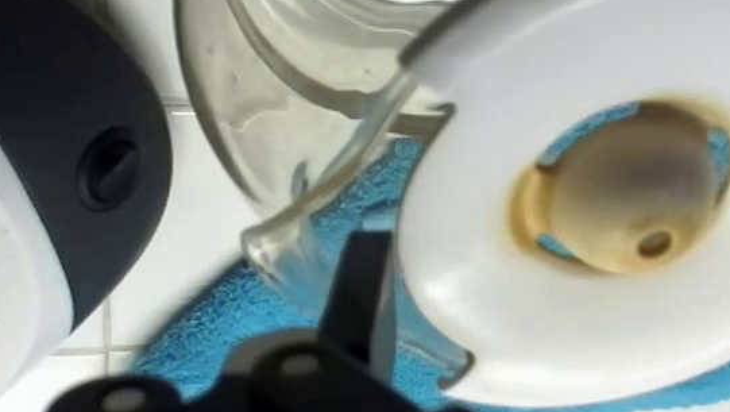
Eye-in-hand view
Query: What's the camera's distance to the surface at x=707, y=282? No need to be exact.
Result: From the viewpoint of this photo, the surface at x=707, y=282 is 185 mm away.
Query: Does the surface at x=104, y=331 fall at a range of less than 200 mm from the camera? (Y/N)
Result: N
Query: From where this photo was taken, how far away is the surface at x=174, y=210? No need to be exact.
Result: The distance from the camera to the surface at x=174, y=210 is 329 mm.
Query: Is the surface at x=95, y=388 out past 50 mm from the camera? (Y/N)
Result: Y
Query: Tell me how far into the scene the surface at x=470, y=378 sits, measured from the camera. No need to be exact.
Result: In this image, the depth of the surface at x=470, y=378 is roughly 192 mm.
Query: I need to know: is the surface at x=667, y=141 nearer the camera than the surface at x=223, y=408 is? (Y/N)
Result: N
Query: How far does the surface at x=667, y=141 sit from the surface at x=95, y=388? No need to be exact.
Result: The straight-line distance between the surface at x=95, y=388 and the surface at x=667, y=141 is 98 mm.
